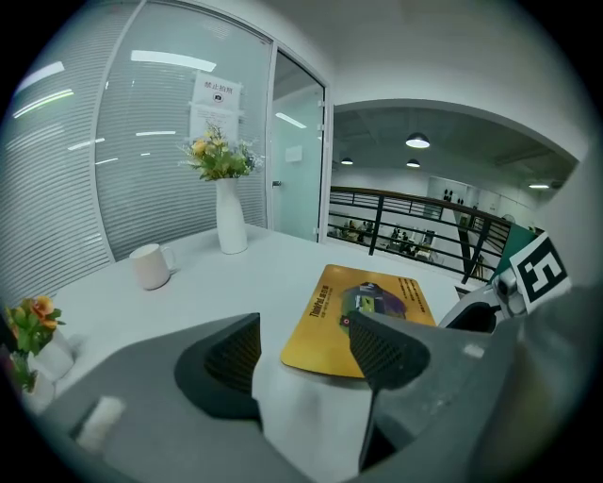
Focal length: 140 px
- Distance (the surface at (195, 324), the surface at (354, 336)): 255 mm
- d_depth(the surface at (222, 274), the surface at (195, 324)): 136 mm
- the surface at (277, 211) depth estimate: 2347 mm
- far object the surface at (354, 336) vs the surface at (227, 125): the surface at (227, 125)
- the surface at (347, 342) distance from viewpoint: 181 mm
